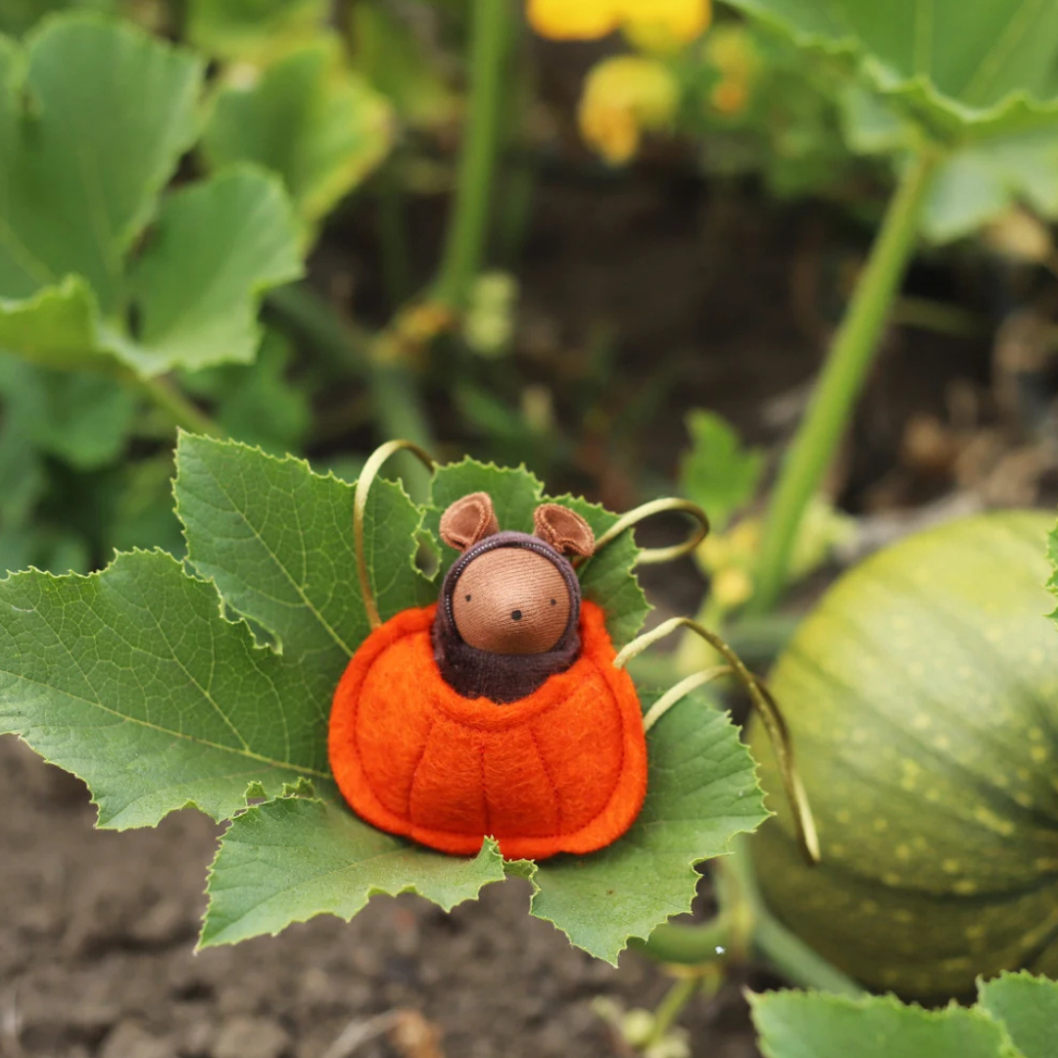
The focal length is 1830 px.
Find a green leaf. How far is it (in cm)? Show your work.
Position in the image: (269, 710)
Endpoints: (0, 589), (719, 853)
Span in the image = √((719 − 0)² + (853 − 589)²) = 766 px
Physical span ≈ 18.4 cm
Depth = focal length × physical span ÷ span in the image = 1830 × 18.4 ÷ 766 = 44.0 cm
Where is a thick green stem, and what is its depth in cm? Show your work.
Position in the image: (841, 380)
Endpoints: (752, 611), (927, 148)
Span in the image = √((927 − 752)² + (611 − 148)²) = 495 px
Physical span ≈ 17.1 cm
Depth = focal length × physical span ÷ span in the image = 1830 × 17.1 ÷ 495 = 63.2 cm
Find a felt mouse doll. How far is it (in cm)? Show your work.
Position in the image: (494, 702)
Endpoints: (475, 851), (542, 505)
Span in the image = √((542 − 475)² + (851 − 505)²) = 352 px
Physical span ≈ 8.3 cm
Depth = focal length × physical span ÷ span in the image = 1830 × 8.3 ÷ 352 = 43.2 cm
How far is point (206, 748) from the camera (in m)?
0.445
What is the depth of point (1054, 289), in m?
0.880
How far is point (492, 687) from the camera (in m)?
0.429
